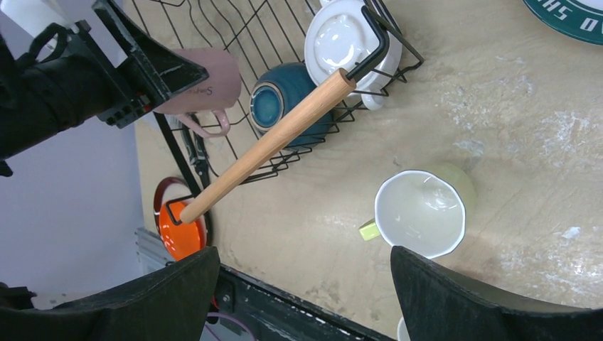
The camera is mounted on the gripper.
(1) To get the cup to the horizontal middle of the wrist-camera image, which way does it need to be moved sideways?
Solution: Left.
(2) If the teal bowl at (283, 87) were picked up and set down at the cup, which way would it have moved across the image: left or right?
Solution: Right.
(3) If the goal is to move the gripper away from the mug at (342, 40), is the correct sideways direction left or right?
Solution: Left.
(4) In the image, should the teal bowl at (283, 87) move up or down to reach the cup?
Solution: Down.
